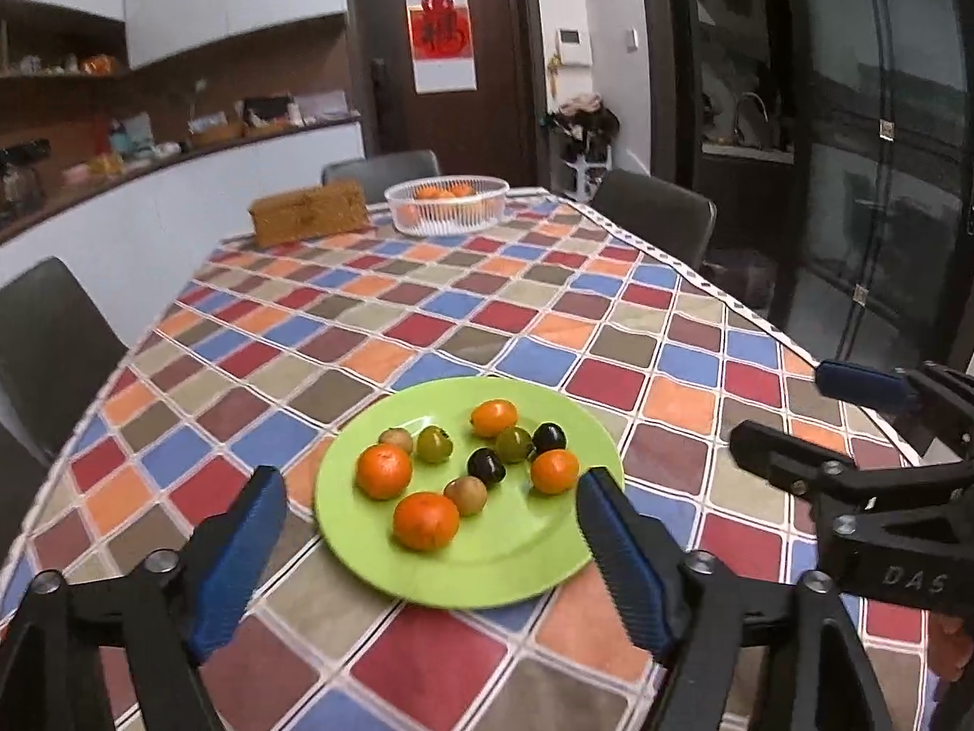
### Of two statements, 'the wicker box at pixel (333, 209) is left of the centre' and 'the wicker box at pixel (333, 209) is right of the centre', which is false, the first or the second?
The second

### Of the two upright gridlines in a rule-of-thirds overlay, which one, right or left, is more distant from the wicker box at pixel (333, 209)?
Right

